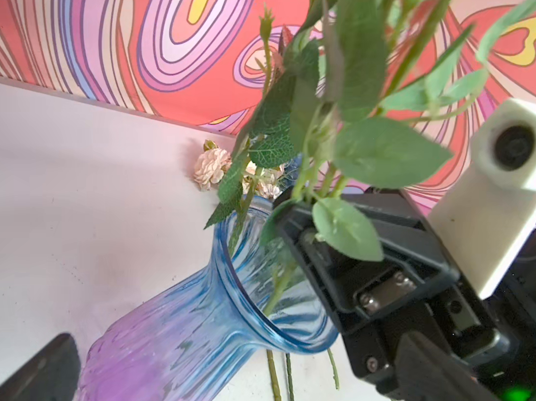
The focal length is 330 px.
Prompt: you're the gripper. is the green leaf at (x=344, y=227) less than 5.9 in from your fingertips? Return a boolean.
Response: True

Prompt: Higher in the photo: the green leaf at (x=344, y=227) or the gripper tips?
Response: The green leaf at (x=344, y=227)

